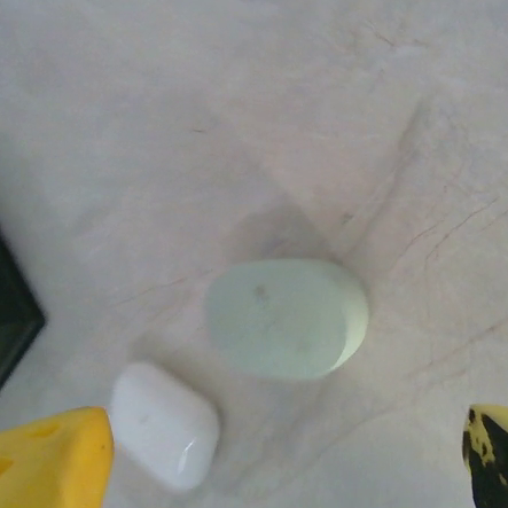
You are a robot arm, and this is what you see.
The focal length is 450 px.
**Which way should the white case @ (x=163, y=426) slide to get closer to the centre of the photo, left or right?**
Right.

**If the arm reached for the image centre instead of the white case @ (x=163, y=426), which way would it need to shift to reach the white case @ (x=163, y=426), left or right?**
Left.

